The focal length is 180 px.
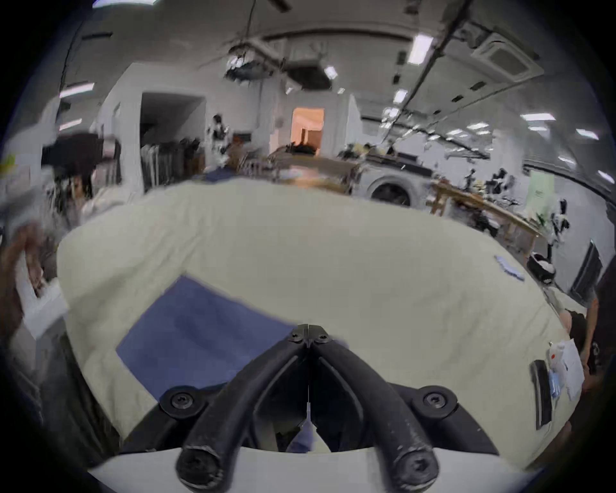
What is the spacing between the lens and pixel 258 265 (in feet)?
1.090

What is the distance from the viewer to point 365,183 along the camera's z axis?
1.386 metres

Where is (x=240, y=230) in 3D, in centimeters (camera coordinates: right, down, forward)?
(-17.7, -4.3, 45.4)

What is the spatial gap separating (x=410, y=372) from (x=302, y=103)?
7189mm

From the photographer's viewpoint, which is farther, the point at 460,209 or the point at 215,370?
the point at 460,209

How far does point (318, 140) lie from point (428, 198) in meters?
5.771

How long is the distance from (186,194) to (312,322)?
2.757 feet

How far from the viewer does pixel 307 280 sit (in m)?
0.311

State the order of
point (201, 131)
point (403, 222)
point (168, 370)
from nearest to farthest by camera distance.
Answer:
point (168, 370), point (403, 222), point (201, 131)

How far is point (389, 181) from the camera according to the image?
1.307 meters

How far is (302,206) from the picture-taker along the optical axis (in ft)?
2.233

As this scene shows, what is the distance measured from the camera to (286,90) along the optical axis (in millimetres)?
4909

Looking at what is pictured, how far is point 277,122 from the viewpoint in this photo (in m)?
5.303

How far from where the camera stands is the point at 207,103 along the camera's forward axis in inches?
133.33

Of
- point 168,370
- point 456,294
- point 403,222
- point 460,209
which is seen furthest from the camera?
point 460,209

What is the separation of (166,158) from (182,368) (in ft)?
16.319

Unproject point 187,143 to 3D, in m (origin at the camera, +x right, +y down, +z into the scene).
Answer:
(-3.130, -2.672, 3.558)

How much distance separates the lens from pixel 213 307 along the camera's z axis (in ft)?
0.764

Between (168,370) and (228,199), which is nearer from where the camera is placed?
(168,370)

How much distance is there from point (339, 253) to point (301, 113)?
704.1 centimetres

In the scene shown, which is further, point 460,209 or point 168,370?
point 460,209

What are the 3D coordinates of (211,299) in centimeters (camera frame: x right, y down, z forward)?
(-14.5, 8.1, 24.5)

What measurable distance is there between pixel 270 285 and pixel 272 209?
0.379 m
